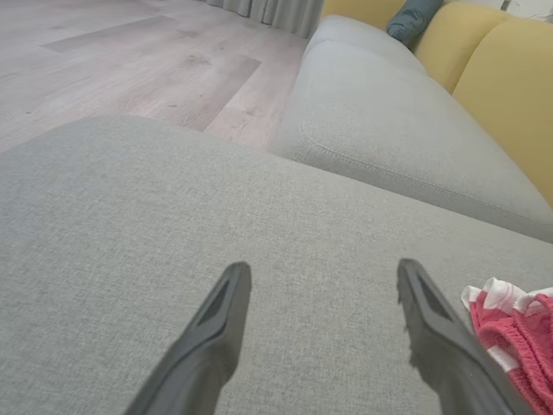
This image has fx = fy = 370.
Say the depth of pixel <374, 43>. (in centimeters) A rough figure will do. Roughly 180 cm from the viewpoint.
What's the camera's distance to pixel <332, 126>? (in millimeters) Depth: 667 mm.
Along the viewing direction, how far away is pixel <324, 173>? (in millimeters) It's 456 mm away.
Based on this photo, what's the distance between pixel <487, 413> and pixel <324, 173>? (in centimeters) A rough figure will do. Roughly 41 cm in a straight line.
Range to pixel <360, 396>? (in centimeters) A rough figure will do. Somewhere near 20 cm.
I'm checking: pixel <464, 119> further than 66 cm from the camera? yes
